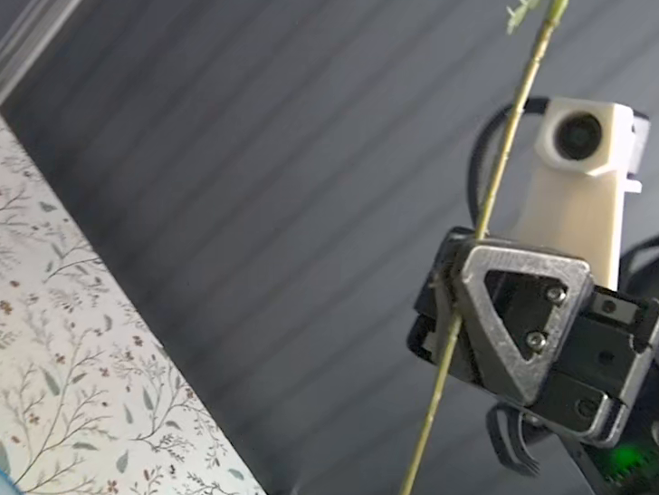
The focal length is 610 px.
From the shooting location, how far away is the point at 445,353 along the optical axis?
11.15 inches

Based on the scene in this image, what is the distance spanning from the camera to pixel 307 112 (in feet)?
2.609

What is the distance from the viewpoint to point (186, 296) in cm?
86.5

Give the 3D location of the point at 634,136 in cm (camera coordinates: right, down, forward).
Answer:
(13.9, -5.0, 32.1)

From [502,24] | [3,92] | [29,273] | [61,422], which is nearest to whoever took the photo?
[61,422]

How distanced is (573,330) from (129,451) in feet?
1.645

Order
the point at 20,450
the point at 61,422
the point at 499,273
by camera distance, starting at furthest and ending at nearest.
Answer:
the point at 61,422 → the point at 20,450 → the point at 499,273

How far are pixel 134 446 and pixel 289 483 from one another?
0.288 metres

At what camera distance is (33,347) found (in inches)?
24.09

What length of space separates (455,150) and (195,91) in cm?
34.9

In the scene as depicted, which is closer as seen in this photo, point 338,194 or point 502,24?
point 502,24

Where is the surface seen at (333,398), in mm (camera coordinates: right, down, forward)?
(-4, 189, 843)

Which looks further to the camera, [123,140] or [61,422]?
[123,140]

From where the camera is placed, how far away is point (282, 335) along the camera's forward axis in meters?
0.843

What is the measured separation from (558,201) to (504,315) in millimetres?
66

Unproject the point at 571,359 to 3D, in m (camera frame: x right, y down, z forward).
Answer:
(0.104, 0.046, 0.301)

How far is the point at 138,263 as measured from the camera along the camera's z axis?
0.872 meters

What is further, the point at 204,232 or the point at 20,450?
the point at 204,232

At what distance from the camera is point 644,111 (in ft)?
2.398

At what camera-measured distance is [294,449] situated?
2.835 feet

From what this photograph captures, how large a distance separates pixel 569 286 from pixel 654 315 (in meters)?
0.038

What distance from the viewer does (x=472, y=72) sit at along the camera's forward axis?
0.752m

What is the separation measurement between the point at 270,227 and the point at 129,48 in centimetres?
31.5
